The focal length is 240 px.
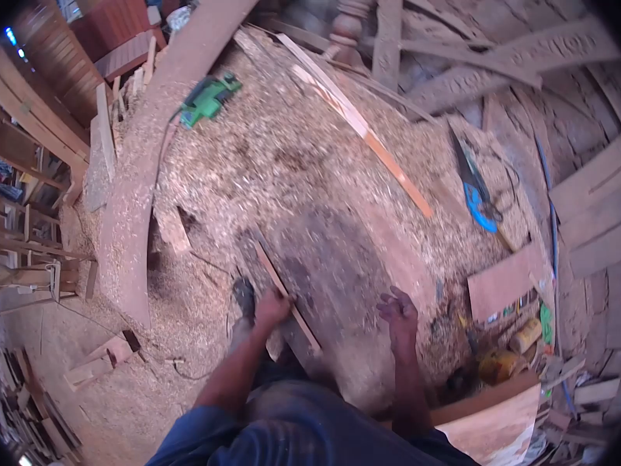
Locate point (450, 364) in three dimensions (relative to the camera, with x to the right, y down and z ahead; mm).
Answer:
(528, 487, 677)

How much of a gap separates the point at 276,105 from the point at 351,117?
0.919ft

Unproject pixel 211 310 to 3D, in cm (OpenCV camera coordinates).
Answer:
(-57.1, 44.6, 124.8)

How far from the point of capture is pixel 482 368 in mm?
645

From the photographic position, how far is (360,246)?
711 millimetres

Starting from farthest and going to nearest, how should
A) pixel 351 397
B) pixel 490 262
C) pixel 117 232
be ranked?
1. pixel 117 232
2. pixel 490 262
3. pixel 351 397

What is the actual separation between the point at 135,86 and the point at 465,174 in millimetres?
1781

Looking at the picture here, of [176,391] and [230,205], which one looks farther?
[176,391]

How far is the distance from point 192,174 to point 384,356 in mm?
880

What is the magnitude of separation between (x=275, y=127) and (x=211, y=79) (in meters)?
0.318

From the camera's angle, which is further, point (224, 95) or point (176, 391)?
point (176, 391)

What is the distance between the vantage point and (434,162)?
705 millimetres

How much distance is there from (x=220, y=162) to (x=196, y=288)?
0.763 meters

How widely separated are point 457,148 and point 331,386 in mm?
929

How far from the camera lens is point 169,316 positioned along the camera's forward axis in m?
1.198

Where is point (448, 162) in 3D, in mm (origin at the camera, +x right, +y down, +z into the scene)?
(484, -248, 710)

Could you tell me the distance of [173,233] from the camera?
72.8cm

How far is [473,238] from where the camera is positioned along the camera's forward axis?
27.62 inches

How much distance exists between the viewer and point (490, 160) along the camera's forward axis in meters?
0.739

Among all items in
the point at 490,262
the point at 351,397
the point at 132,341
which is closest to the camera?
the point at 351,397

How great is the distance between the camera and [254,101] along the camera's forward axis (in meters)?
0.770

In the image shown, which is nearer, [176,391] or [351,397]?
[351,397]

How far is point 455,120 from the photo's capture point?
80.0 cm
